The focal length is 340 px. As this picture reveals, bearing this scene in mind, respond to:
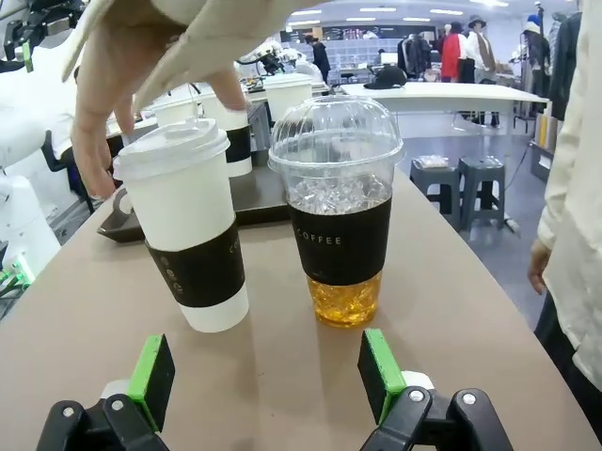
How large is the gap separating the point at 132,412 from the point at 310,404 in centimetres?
16.2

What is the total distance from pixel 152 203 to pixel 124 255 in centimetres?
26.7

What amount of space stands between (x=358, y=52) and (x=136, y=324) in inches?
237.54

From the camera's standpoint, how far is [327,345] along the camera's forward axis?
26.1 cm

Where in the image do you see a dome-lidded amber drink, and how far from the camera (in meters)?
[340, 225], 0.216 meters

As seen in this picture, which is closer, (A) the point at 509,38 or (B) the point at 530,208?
(B) the point at 530,208

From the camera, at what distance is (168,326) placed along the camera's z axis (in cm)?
29.9

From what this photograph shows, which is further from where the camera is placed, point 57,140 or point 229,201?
point 57,140

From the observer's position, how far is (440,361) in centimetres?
22.9

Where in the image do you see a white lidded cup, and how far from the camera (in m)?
(188, 235), 0.229 m

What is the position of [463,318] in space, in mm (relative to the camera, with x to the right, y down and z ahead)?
(138, 72, 262)

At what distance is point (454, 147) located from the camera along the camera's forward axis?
3.49 meters

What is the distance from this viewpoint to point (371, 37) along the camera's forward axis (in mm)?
5107

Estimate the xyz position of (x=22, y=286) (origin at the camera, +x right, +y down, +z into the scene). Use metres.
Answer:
(-0.644, 0.120, 0.590)

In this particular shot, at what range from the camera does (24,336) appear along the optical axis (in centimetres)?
29.1

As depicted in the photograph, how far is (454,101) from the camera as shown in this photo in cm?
159.2

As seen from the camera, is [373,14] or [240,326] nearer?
[240,326]

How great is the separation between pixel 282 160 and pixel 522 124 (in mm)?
5265

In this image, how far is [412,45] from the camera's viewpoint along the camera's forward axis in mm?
5179
